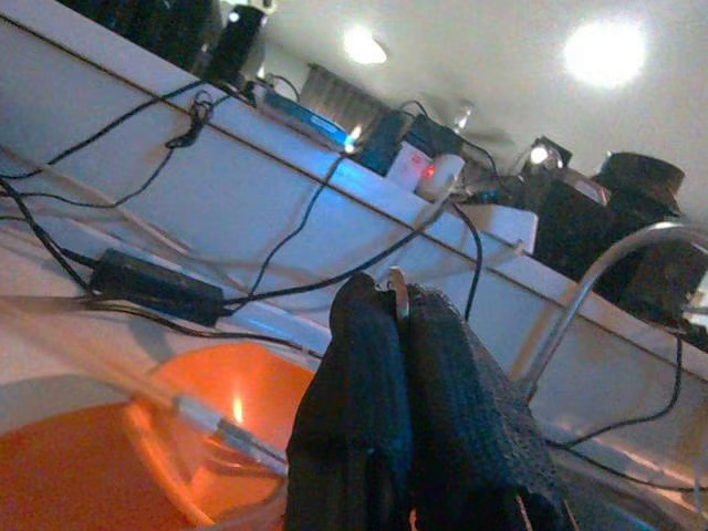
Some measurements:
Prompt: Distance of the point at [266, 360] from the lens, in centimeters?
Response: 31.8 cm

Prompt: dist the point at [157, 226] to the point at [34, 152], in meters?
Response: 0.141 m

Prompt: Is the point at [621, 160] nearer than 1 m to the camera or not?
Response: yes

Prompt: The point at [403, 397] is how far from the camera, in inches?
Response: 2.5 in

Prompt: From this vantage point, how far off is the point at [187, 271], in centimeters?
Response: 52.2 cm

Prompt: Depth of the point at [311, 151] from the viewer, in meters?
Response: 0.508 m

